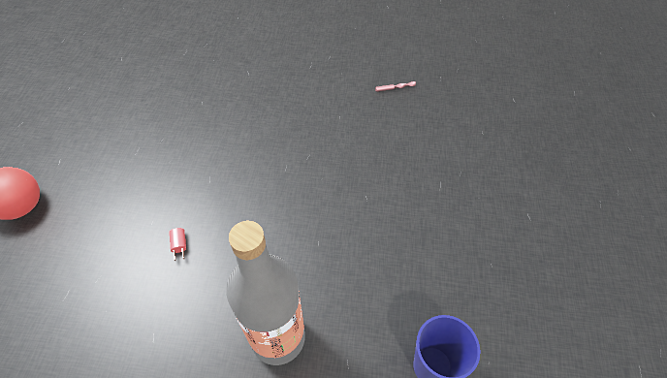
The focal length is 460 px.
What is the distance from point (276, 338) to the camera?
0.53 metres

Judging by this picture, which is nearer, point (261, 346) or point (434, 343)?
point (261, 346)

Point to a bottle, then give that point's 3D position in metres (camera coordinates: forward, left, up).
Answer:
(265,297), at (0.456, 0.067, -0.107)

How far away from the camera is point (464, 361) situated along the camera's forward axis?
1.888ft

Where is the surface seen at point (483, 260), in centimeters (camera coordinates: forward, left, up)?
(71.5, -23.5, -11.1)

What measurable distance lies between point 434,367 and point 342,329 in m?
0.14

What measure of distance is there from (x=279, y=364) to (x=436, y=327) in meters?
0.22

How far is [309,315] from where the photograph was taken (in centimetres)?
66.6

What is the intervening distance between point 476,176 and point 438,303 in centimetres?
25.1

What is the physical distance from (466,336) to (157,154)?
0.60m

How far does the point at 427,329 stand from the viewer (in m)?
0.57

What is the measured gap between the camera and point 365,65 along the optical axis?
0.96m

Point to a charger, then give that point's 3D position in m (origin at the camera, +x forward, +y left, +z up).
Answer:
(177, 241), at (0.710, 0.239, -0.081)

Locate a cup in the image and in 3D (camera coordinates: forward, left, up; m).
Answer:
(445, 351), at (0.627, -0.153, -0.222)

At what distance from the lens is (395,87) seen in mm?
924

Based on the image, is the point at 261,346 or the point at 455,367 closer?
the point at 261,346

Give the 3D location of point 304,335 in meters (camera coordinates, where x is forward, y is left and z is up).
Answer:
(0.646, 0.040, -0.206)

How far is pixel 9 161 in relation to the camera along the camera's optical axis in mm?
816

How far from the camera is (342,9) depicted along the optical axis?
107.4cm
